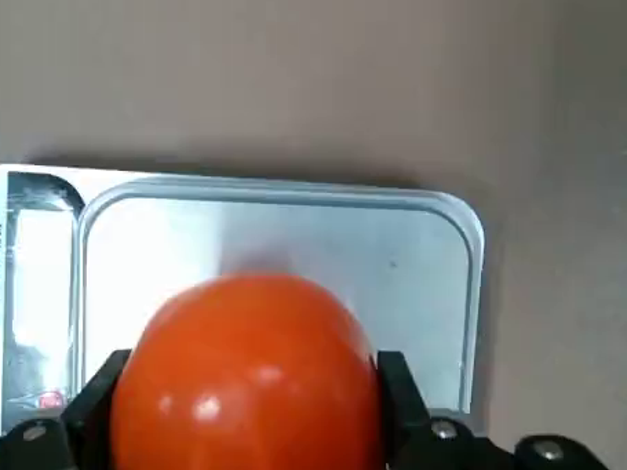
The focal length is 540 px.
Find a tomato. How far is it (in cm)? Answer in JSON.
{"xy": [247, 378], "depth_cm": 11.6}
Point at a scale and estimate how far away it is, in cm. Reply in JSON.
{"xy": [261, 225], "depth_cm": 19.3}
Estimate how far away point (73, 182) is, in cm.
20.4
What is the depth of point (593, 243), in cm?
22.5
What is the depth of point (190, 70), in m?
0.221
